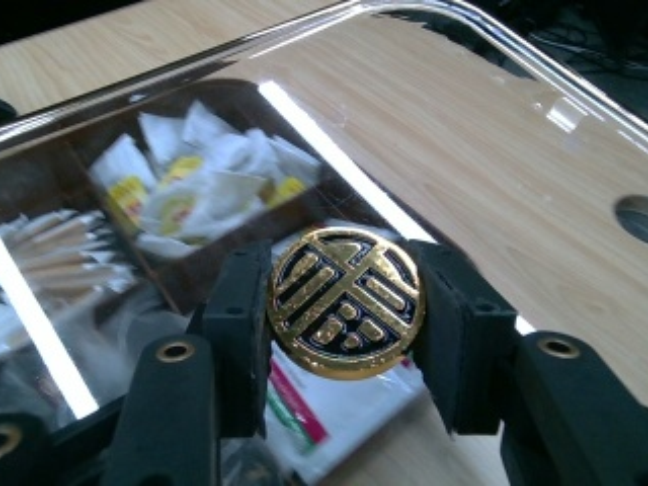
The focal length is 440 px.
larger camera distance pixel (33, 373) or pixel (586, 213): pixel (586, 213)
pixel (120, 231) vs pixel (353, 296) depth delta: 6 inches
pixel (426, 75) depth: 17 inches
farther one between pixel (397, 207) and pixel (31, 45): pixel (31, 45)
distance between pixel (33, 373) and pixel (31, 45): 17 inches
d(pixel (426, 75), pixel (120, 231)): 13 inches
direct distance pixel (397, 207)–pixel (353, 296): 9 inches
